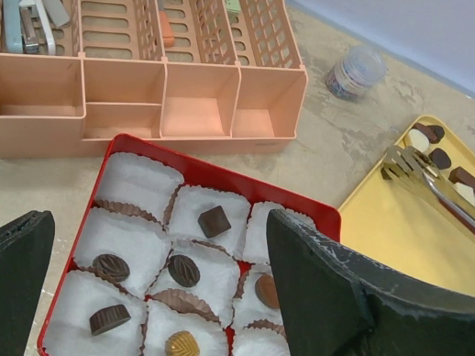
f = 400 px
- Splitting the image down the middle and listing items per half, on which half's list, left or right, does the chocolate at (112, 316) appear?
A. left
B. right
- A
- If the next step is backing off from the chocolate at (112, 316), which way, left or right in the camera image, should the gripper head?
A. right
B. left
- A
